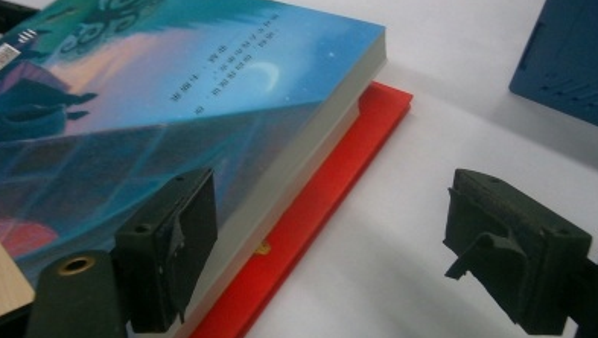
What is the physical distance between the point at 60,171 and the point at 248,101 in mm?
91

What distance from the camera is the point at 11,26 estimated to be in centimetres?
24.6

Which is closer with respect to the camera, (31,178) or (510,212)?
(510,212)

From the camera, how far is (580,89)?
0.465 feet

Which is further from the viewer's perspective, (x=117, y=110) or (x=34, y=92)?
(x=34, y=92)

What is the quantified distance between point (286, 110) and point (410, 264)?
8.2cm

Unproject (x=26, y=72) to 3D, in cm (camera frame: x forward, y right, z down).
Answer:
(19.7, -16.3, -5.8)

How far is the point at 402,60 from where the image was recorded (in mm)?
196

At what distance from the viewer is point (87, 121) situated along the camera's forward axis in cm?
16.0

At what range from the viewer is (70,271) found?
0.202 feet

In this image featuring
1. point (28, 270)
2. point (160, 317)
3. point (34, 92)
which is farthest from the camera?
point (34, 92)

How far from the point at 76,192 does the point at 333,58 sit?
0.404 feet

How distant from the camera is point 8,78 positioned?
0.20 meters

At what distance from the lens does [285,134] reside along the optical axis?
0.424 ft

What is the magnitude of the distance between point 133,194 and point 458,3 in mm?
221

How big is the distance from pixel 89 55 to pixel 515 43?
0.798ft

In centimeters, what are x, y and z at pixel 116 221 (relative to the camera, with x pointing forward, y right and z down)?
(12.5, -6.9, 2.0)

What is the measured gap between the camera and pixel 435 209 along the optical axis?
147 mm

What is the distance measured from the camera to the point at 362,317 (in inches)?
5.23

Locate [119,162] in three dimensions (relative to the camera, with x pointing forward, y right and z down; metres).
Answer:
(0.142, -0.077, -0.003)

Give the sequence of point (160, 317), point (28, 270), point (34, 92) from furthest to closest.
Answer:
1. point (34, 92)
2. point (28, 270)
3. point (160, 317)

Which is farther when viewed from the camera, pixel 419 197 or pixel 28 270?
pixel 419 197

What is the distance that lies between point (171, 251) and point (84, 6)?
232mm
